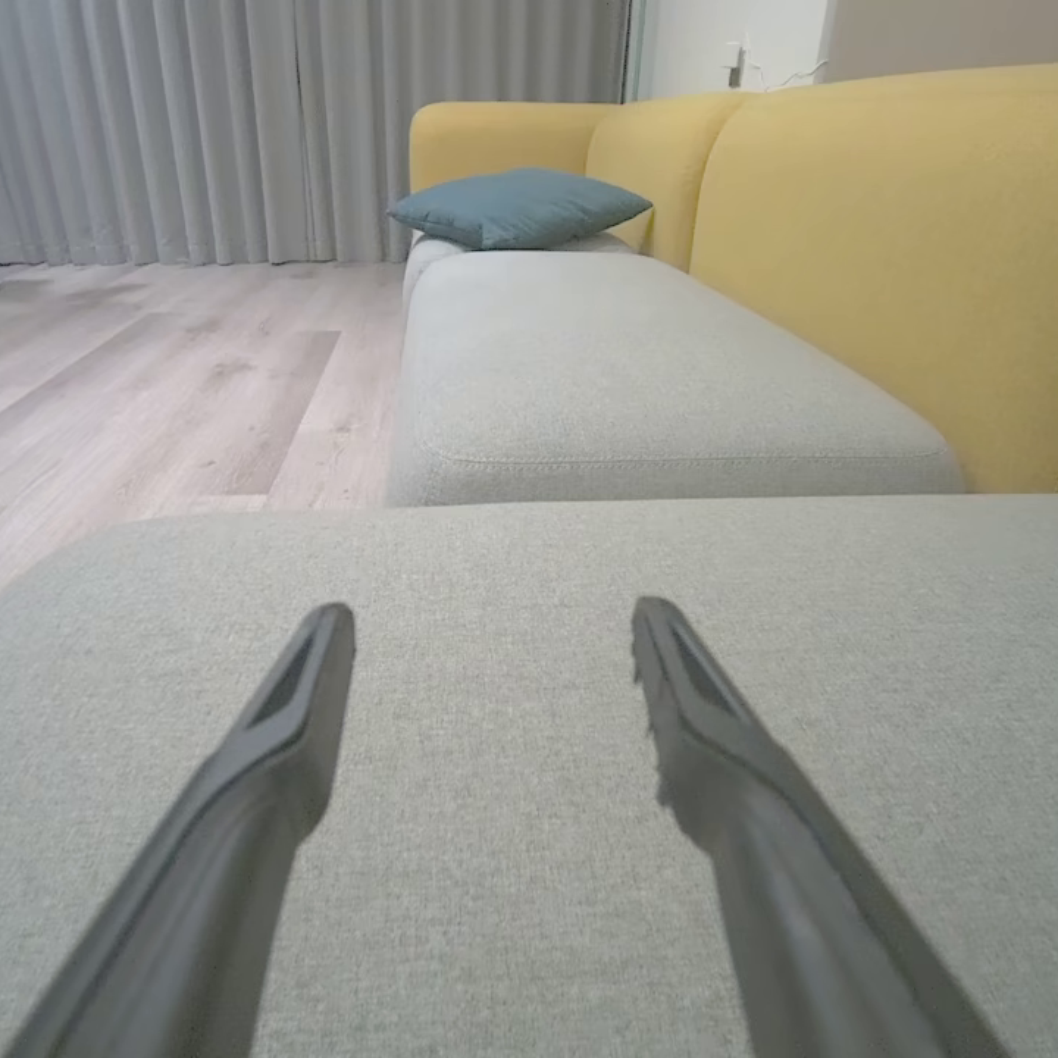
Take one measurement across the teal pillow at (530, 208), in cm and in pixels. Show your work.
Physical size ≈ 63.7 cm
Endpoints: (391, 208), (647, 208)
Apparent size = 647 - 391 = 256 px
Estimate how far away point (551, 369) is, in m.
0.774
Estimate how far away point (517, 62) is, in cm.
323.3
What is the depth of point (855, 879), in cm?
6.3
